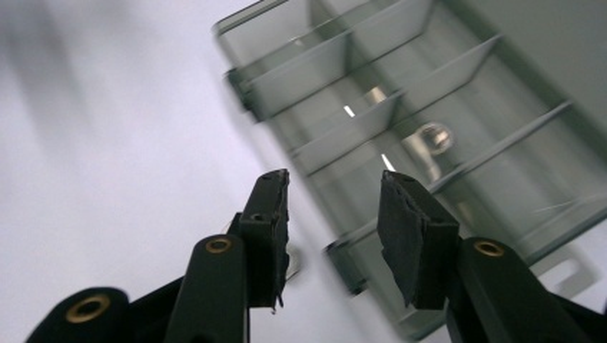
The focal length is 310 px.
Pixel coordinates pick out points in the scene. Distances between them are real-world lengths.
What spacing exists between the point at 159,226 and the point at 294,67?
0.415 feet

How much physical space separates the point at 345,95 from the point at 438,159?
0.071 m

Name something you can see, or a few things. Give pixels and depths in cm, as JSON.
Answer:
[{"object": "box", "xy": [372, 93], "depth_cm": 20.4}]

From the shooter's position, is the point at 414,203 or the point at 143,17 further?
the point at 143,17

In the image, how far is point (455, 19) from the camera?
207mm

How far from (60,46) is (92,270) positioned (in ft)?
0.617

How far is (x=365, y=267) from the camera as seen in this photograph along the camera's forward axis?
0.563 ft

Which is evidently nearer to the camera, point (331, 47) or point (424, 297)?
point (424, 297)

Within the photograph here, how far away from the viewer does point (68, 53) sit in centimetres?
24.9

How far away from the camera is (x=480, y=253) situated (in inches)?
2.41

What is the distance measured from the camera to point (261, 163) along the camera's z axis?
19.8cm

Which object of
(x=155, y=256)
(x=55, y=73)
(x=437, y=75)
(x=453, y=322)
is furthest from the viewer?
(x=55, y=73)

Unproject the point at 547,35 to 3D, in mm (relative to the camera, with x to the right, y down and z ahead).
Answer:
(156, -87, 196)

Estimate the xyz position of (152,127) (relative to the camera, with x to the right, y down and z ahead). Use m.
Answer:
(-0.105, -0.030, 0.217)

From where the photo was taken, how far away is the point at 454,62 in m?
0.162

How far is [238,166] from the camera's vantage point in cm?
19.9

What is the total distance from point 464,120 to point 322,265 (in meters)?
0.123

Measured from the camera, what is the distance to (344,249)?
140 mm
